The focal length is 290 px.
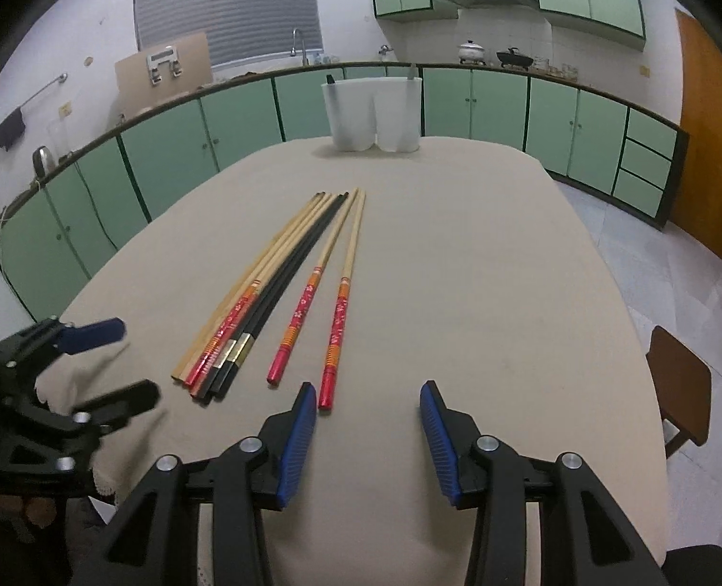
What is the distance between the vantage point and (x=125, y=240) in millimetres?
1118

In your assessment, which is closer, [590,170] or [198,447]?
[198,447]

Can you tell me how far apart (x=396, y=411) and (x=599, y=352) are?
130 mm

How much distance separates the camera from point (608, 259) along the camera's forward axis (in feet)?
3.254

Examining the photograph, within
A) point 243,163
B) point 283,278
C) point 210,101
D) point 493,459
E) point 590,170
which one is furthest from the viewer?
point 590,170

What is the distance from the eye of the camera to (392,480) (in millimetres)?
102

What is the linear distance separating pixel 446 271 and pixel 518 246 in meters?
0.077

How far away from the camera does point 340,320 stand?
0.169 m

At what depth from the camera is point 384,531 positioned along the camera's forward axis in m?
0.086

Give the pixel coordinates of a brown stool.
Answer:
[680, 374]

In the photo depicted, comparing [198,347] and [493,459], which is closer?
[493,459]

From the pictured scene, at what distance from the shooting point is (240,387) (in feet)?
0.469

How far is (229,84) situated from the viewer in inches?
44.86

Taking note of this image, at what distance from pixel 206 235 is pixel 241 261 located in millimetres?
93

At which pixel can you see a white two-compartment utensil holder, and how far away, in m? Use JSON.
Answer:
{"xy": [373, 110], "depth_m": 0.394}

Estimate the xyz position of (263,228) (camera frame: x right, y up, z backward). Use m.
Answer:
(-0.096, 0.065, -0.275)

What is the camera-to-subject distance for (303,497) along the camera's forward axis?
0.325ft

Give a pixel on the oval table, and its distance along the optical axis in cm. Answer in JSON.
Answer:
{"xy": [486, 274], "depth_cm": 19.1}

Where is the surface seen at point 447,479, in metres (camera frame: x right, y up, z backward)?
(0.025, -0.053, -0.069)

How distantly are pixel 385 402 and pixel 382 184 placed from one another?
264 millimetres
